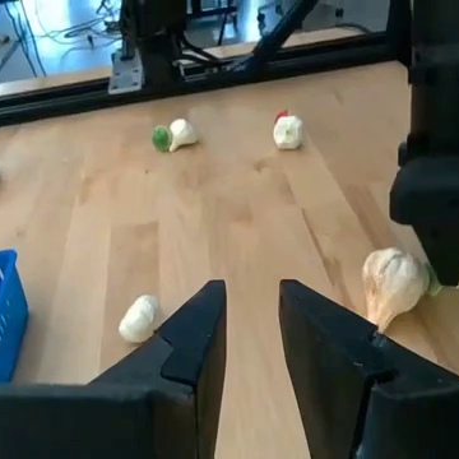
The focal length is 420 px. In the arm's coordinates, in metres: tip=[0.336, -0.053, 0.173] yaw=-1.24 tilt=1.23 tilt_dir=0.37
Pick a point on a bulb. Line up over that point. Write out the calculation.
Bulb: pixel (389, 283)
Going straight down, the gripper lands: below the image
Error right in the image ~ 0.093 m
Error up in the image ~ 0.128 m
Image right, in the arm's axes = (cos(yaw), sin(yaw)) = (cos(-1.24), sin(-1.24)) = (0.325, -0.946)
Image up, in the arm's axes = (-sin(yaw), cos(yaw)) = (0.946, 0.325)
Move = error right * image right + error up * image up = 0.093 * (0.325, -0.946) + 0.128 * (0.946, 0.325) = (0.151, -0.046) m
New position = tip + move = (0.336, -0.053) + (0.151, -0.046) = (0.487, -0.099) m
Length of the move = sqrt(0.151**2 + (-0.046)**2) = 0.158 m
Lined up already (within 0.02 m)? 0.158 >= 0.02, so no
